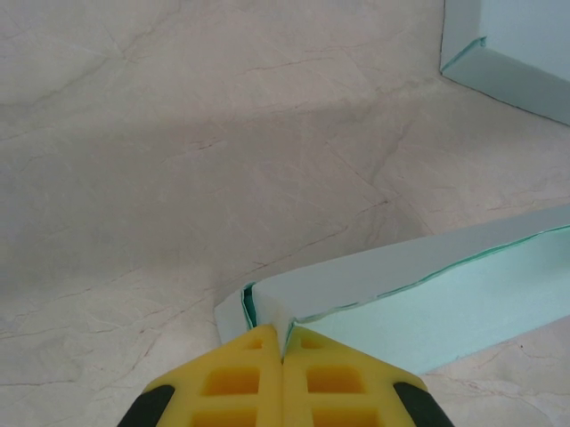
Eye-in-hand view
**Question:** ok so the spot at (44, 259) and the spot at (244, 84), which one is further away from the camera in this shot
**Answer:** spot at (244, 84)

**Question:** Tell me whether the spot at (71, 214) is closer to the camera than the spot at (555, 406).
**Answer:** yes

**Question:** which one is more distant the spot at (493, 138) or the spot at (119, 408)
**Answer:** spot at (493, 138)

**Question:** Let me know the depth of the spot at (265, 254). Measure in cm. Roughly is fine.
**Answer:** 21

